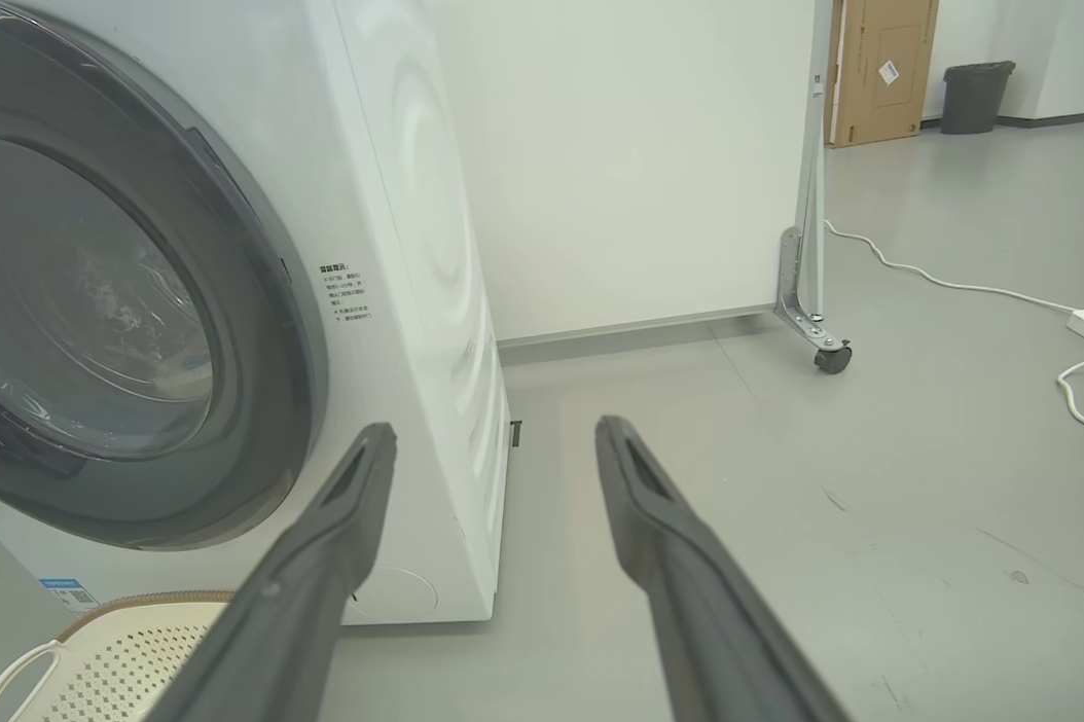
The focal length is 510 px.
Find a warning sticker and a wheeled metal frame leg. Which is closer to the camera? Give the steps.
Warning sticker: pixel (340, 279), depth ≈ 39.1 cm
Wheeled metal frame leg: pixel (834, 348), depth ≈ 93.8 cm
Compare the depths: 39.1 < 93.8
Closer: warning sticker
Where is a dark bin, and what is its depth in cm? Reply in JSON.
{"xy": [976, 80], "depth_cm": 214.8}
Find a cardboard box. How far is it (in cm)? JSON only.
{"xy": [880, 47], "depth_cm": 216.7}
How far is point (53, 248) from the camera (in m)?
0.416
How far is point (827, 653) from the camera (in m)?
0.520
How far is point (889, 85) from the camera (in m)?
2.255
